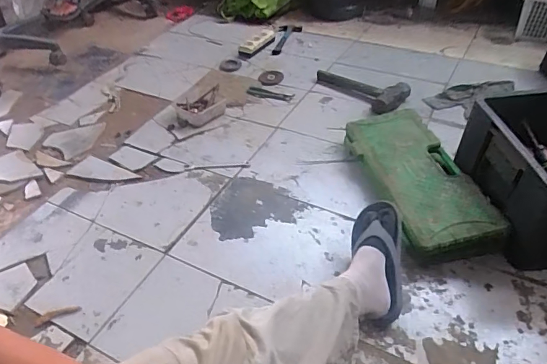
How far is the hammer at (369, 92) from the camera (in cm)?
147.5
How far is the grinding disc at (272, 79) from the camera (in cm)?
160.0
